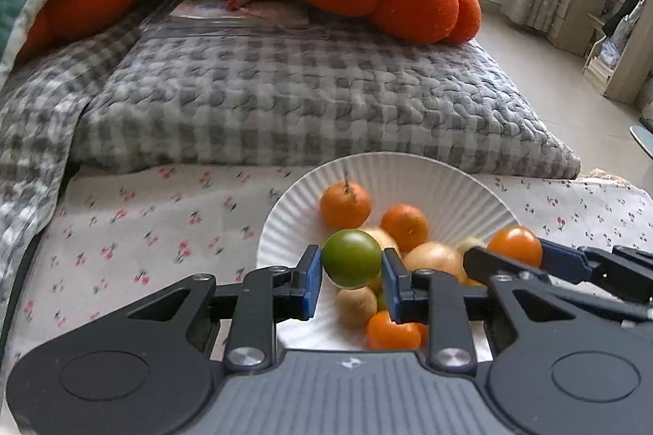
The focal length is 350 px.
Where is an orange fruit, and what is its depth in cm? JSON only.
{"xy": [343, 204], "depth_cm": 25.6}
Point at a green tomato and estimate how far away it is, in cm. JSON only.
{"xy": [351, 254], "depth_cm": 14.4}
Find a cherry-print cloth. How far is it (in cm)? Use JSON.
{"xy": [121, 237], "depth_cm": 25.7}
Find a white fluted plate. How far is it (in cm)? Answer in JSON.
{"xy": [459, 208], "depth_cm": 29.7}
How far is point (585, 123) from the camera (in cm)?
130.2
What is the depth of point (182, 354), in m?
0.06
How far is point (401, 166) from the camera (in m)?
0.31
